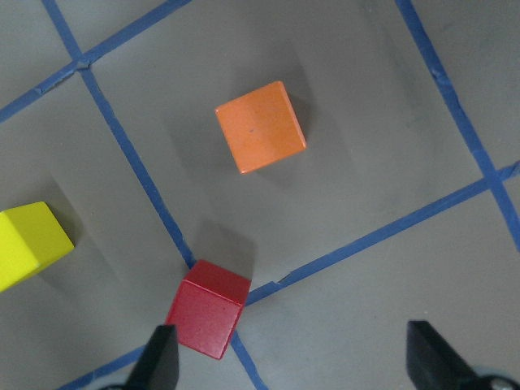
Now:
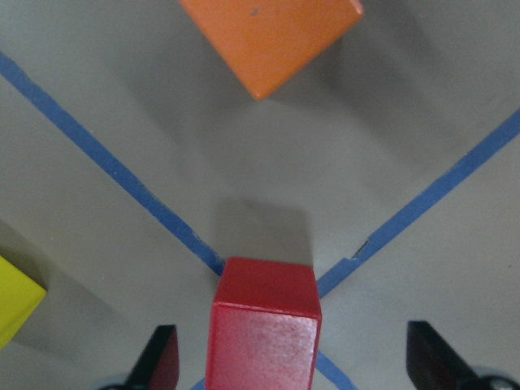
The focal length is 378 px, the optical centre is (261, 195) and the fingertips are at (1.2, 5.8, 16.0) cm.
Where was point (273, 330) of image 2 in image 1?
[212, 306]
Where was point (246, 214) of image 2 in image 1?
[219, 234]
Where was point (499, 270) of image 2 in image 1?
[368, 317]
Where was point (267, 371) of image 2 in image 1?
[202, 331]
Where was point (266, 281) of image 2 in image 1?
[218, 278]
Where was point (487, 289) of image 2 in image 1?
[359, 328]
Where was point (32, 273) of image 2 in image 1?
[70, 233]
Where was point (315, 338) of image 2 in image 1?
[236, 318]
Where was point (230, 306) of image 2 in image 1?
[192, 284]
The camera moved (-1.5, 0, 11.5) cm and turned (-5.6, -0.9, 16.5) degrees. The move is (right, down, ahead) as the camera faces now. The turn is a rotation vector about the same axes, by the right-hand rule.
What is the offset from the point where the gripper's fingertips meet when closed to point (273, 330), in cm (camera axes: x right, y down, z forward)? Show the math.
Match in image 1: (212, 306)
Lens distortion: small
With the camera's turn undone = (212, 306) rotated by (5.6, 0.9, -16.5) degrees = (247, 275)
Disparity in y = 275 - 330 = -55 px
Pixels from centre = 275 - 195 = 80 px
Depth = (focal length × move down - pixels from centre × move ahead) / disparity = (378 × 0 - 80 × 11.5) / (-55) = (0 - 920) / (-55) = -920 / (-55) = 16.7 cm
Right of the camera = (x - centre x) × depth / focal length = (273 - 261) × 16.7 / 378 = 0.5 cm
Down from the camera = (y - centre y) × depth / focal length = (330 - 195) × 16.7 / 378 = 6.0 cm
From the fingertips = (right, down, depth) - fingertips = (0.5, 6.0, 16.7) - (1.2, 5.8, 16.0) = (-0.7, 0.2, 0.7) cm
Between the fingers? maybe
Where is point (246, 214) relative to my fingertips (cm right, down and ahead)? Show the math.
Match in image 1: (219, 234)
Lens distortion: small, but there's too little parallax to triangulate reliably
Estimated depth ≈ 20.5 cm
Right of the camera = (x - centre x) × depth / focal length = (246 - 261) × 20.5 / 378 = -0.8 cm
Down from the camera = (y - centre y) × depth / focal length = (214 - 195) × 20.5 / 378 = 1.0 cm
From the fingertips = (right, down, depth) - fingertips = (-0.8, 1.0, 20.5) - (1.2, 5.8, 16.0) = (-2.0, -4.8, 4.5) cm
Between the fingers? no
